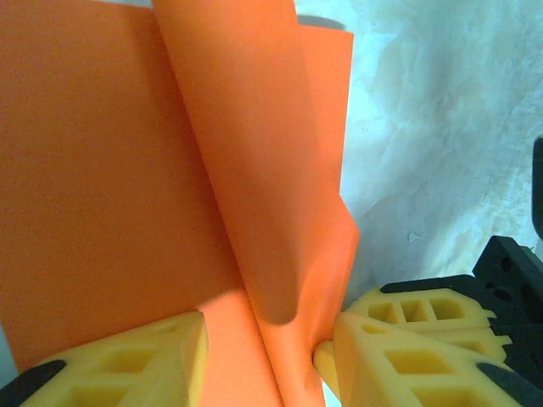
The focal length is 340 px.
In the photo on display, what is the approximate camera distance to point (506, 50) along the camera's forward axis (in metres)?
0.200

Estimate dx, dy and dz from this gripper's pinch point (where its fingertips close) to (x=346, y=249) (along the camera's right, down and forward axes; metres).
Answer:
(0.028, -0.019, 0.025)

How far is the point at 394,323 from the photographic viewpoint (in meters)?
0.130

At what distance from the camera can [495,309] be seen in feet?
0.408

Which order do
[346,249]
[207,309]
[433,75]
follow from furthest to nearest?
[433,75] > [346,249] > [207,309]

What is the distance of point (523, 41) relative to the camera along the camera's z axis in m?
0.215

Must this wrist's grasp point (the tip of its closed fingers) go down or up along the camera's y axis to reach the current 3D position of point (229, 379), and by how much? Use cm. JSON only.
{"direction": "down", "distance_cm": 2.1}

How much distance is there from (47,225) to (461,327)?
13.2cm

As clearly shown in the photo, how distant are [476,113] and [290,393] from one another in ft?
0.596

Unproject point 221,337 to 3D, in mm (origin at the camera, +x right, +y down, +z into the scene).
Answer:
(-13, 38, 98)

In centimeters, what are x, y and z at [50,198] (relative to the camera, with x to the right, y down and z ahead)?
(-4.0, -0.1, 6.1)

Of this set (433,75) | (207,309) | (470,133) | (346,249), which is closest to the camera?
(207,309)

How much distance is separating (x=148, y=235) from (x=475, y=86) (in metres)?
0.192

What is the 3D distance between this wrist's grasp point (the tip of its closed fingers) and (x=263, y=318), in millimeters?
5

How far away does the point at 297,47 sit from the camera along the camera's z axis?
77 mm

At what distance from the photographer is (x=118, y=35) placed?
6.1cm

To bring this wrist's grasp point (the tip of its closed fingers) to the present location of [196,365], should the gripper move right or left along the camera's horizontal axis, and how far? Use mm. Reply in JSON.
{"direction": "left", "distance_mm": 19}

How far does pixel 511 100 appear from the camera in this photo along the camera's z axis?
0.758 ft

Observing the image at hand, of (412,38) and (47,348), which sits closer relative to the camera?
(47,348)

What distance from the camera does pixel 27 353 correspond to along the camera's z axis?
2.57 inches

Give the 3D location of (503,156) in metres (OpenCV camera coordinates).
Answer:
(0.183, -0.038, 0.254)

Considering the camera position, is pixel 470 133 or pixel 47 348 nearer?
pixel 47 348

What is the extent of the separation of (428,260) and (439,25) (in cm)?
12.9

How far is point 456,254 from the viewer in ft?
0.780

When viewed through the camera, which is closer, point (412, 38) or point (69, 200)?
point (69, 200)

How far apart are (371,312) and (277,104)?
0.102 metres
